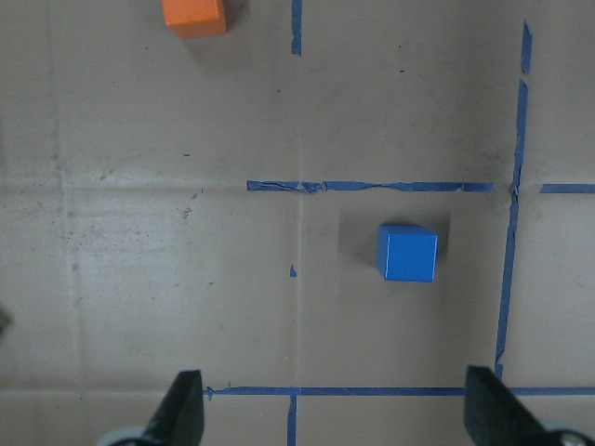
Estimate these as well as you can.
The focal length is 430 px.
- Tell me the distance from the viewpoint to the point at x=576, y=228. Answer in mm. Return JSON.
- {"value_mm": 471}
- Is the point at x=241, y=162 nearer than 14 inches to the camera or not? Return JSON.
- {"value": false}
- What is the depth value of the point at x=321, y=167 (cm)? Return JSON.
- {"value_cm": 46.0}
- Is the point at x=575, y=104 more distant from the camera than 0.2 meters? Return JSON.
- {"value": true}
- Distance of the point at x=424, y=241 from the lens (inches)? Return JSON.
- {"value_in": 16.5}
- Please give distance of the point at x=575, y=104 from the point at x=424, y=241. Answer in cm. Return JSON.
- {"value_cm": 22.1}
